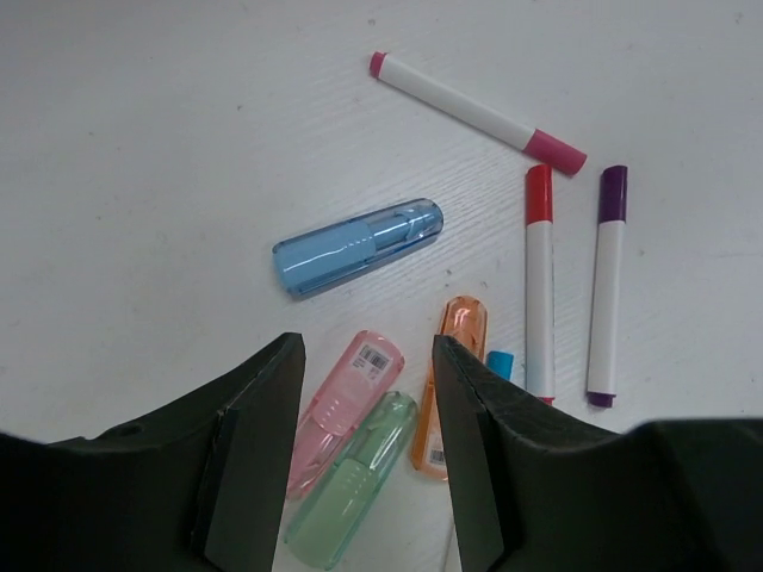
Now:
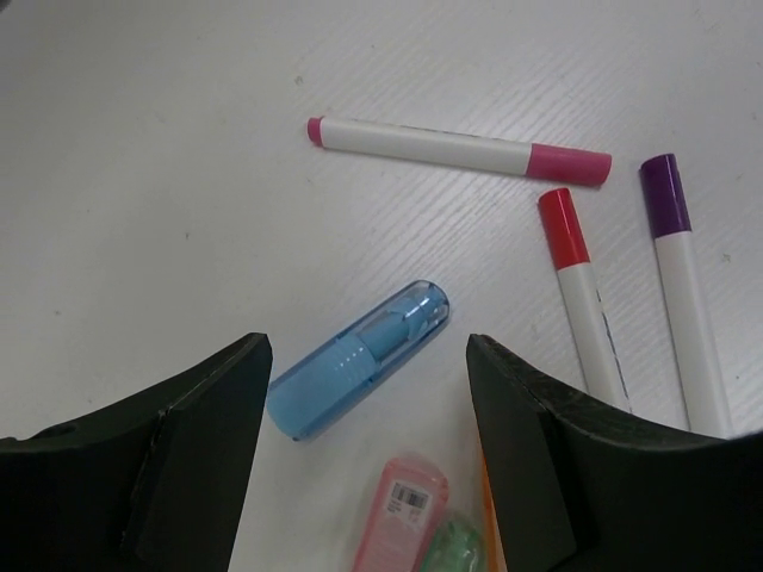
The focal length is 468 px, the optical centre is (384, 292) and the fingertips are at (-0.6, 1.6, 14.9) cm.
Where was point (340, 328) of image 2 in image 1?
[353, 215]
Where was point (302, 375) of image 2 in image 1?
[313, 242]
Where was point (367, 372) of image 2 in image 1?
[367, 254]
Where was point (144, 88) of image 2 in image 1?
out of view
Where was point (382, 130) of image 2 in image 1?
[428, 80]
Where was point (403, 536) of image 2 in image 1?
[359, 388]
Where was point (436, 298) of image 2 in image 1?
[437, 215]
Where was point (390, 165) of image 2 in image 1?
[425, 109]
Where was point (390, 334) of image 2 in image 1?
[393, 231]
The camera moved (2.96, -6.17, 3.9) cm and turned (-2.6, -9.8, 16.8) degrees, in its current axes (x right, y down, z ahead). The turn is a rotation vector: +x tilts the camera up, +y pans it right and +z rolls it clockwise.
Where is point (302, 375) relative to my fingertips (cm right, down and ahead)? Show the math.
Same point in image 1: (313, 242)
Lens distortion: small
Without the rotation = (313, 242) rotated by (2.6, 9.8, -16.8) degrees = (378, 232)
Parallax in y = 232 − 375 = -143 px
Pixels from centre = 232 − 292 = -60 px
Depth = (focal length × move down − pixels from centre × move ahead) / parallax = (468 × (-6.17) − (-60) × 3.9) / (-143) = (-2887.56 − (-234)) / (-143) = -2653.56 / (-143) = 18.6 cm
Right of the camera = (x − centre x) × depth / focal length = (302 − 384) × 18.6 / 468 = -3.3 cm
Down from the camera = (y − centre y) × depth / focal length = (375 − 292) × 18.6 / 468 = 3.3 cm
Offset = (right, down, depth) − fingertips = (-3.3, 3.3, 18.6) − (-0.6, 1.6, 14.9) = (-2.7, 1.7, 3.7) cm
Is that point where the fingertips would close? no
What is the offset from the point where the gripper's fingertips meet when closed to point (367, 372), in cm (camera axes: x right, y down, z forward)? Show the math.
Same point in image 1: (367, 254)
Lens distortion: small
Without the rotation = (367, 254) rotated by (2.6, 9.8, -16.8) degrees = (433, 227)
Parallax in y = 227 − 372 = -145 px
Pixels from centre = 227 − 292 = -65 px
Depth = (focal length × move down − pixels from centre × move ahead) / parallax = (468 × (-6.17) − (-65) × 3.9) / (-145) = (-2887.56 − (-253.5)) / (-145) = -2634.06 / (-145) = 18.2 cm
Right of the camera = (x − centre x) × depth / focal length = (367 − 384) × 18.2 / 468 = -0.7 cm
Down from the camera = (y − centre y) × depth / focal length = (372 − 292) × 18.2 / 468 = 3.1 cm
Offset = (right, down, depth) − fingertips = (-0.7, 3.1, 18.2) − (-0.6, 1.6, 14.9) = (-0.1, 1.5, 3.3) cm
Is that point where the fingertips would close? no
